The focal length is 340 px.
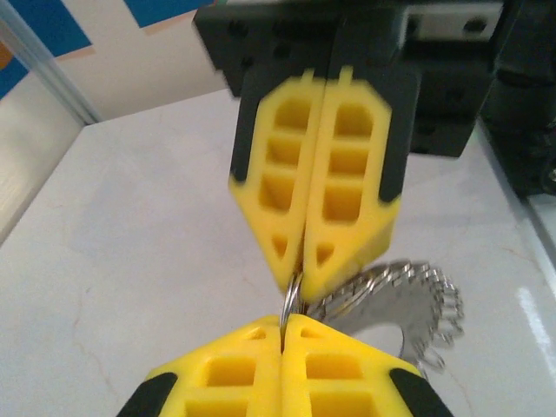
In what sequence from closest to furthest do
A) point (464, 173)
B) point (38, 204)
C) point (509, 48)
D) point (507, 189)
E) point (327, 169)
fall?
1. point (327, 169)
2. point (509, 48)
3. point (507, 189)
4. point (464, 173)
5. point (38, 204)

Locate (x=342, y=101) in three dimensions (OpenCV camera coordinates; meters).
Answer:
(0.019, -0.031, 0.100)

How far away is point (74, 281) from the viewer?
17.46 inches

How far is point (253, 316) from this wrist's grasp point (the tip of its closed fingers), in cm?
24.9

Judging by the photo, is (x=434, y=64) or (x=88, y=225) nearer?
(x=434, y=64)

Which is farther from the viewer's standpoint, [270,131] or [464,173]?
[464,173]

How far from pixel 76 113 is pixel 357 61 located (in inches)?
33.35

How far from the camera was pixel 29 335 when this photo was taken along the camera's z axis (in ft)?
1.333

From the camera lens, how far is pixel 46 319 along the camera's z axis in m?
0.414

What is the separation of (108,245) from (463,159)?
0.461 m

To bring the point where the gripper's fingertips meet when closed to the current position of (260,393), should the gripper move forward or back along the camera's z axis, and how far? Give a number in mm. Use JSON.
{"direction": "back", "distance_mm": 36}

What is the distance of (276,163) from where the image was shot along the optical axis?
0.111 meters

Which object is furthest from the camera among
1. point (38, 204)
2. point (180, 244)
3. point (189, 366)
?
point (38, 204)

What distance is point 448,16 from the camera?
10.7 cm

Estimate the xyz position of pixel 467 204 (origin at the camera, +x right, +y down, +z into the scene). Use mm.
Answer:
(188, -3, 337)

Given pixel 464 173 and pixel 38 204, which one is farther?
pixel 38 204

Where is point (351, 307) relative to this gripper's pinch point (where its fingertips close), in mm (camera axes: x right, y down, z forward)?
(25, 1, 29)

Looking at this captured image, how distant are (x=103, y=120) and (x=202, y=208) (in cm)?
51.4

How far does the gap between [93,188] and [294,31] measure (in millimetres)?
562

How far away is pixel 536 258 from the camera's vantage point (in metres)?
0.284

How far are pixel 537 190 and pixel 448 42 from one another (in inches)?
10.86

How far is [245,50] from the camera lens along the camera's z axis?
0.406 ft

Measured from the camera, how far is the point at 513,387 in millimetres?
234

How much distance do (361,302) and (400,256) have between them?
22.0 centimetres

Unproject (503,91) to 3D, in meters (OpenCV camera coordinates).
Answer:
(0.221, -0.114, 0.332)

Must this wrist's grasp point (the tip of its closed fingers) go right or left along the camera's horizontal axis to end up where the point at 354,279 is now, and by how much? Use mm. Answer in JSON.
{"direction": "right", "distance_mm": 25}

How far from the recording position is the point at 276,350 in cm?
7.2
